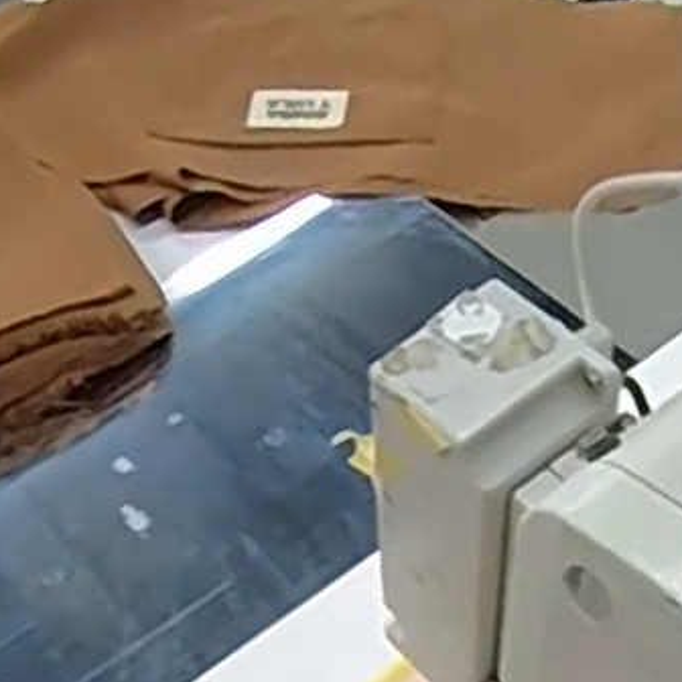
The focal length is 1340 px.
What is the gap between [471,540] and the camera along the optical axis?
0.327 metres

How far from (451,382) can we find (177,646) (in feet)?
0.928

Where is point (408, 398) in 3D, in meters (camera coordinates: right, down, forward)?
(0.016, 0.014, 0.313)

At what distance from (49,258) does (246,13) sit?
289 mm

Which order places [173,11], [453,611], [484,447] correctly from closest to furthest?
[484,447] < [453,611] < [173,11]

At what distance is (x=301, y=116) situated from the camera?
2.642 ft

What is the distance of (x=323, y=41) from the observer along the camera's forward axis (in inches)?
33.79

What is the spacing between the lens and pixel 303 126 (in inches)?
31.48

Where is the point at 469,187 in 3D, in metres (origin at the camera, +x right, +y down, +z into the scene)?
(0.072, -0.086, 0.753)

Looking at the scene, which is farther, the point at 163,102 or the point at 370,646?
the point at 163,102

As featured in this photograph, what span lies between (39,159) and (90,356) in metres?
0.176

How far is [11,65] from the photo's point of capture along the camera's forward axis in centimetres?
83.1

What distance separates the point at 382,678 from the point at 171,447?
159 mm

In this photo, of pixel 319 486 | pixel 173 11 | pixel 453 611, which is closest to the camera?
pixel 453 611

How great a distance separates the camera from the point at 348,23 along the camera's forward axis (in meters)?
0.867

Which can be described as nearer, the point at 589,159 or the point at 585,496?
the point at 585,496

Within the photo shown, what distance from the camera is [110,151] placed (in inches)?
30.71

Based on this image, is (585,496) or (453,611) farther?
(453,611)

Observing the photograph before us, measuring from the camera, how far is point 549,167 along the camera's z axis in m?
0.776

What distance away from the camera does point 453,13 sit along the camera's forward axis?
869 mm

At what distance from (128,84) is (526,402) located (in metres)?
0.550

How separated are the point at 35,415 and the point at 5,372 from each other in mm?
26

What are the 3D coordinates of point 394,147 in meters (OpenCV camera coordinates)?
(0.031, -0.110, 0.770)
